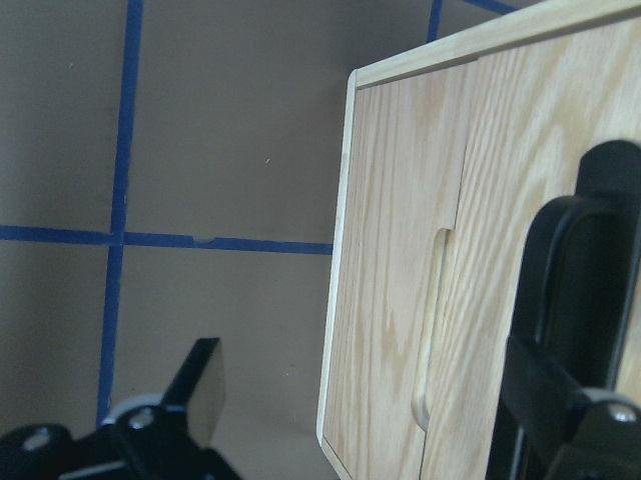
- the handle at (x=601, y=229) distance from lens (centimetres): 15.8
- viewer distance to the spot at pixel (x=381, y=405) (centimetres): 32.5
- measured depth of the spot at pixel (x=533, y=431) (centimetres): 12.4
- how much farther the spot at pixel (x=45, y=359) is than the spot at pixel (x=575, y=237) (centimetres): 18.1
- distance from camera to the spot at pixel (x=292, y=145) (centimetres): 38.1
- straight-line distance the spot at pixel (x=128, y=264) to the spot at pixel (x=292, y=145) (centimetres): 15.7
